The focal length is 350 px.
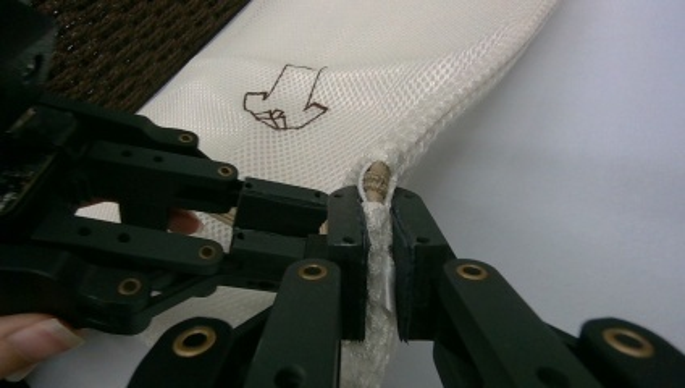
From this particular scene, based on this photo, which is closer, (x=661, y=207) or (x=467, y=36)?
(x=661, y=207)

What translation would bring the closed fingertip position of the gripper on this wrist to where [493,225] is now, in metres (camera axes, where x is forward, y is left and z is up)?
(0.029, -0.053, -0.006)

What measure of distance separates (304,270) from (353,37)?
238 millimetres

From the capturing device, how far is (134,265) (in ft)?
0.365

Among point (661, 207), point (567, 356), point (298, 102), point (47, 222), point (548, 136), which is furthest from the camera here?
point (298, 102)

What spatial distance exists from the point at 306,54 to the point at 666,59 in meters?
0.216

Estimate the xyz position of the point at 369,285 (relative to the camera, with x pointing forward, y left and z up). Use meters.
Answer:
(0.085, -0.007, -0.022)

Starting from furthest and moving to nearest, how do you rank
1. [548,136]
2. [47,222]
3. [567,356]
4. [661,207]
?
[548,136], [661,207], [47,222], [567,356]

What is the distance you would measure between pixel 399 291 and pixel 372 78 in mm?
167

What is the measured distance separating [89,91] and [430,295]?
0.316 metres

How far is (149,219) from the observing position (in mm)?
143

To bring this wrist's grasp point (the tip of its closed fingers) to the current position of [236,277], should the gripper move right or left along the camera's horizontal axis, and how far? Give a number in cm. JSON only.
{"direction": "left", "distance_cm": 4.7}

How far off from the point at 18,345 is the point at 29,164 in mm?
55

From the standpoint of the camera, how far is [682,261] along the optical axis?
0.385 feet

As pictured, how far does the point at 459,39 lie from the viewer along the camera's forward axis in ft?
0.733

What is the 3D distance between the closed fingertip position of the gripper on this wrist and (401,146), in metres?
0.026

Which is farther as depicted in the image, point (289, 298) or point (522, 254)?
point (522, 254)

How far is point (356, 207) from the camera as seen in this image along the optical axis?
90 mm

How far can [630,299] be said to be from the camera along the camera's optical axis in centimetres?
11.5

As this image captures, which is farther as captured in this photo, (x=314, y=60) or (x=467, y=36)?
(x=314, y=60)

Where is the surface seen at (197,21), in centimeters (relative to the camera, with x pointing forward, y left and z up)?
(33.6, 13.9, 16.6)

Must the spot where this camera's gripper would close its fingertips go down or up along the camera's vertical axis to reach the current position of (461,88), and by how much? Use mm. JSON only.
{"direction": "up", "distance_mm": 57}

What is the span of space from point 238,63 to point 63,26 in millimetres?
126

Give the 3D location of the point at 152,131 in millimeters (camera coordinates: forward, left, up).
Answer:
(138, 75, 24)

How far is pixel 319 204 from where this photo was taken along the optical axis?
0.431ft

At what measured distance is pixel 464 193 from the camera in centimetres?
15.6

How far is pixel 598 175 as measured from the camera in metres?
0.144
